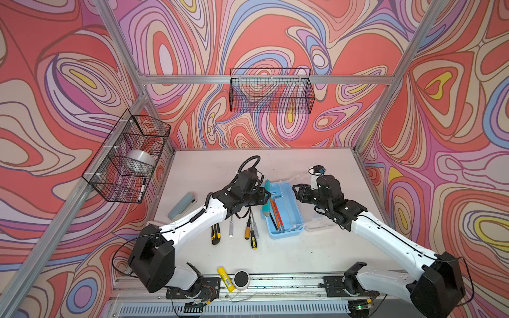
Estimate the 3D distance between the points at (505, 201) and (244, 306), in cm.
85.0
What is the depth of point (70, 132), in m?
0.587
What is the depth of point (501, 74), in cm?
53.4
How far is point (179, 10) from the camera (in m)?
0.747
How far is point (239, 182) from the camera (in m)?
0.630
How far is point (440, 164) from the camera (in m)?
0.703
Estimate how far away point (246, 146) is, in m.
1.275
